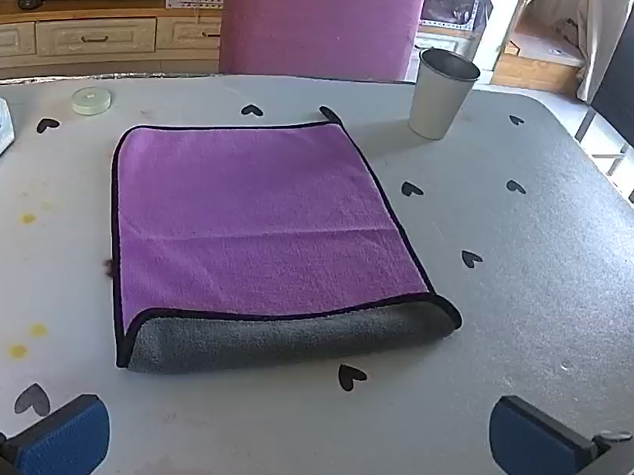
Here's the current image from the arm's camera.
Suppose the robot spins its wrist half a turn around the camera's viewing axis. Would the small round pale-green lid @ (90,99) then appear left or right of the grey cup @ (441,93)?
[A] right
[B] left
[A]
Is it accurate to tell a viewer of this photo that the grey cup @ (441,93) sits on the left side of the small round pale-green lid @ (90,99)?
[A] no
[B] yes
[A]
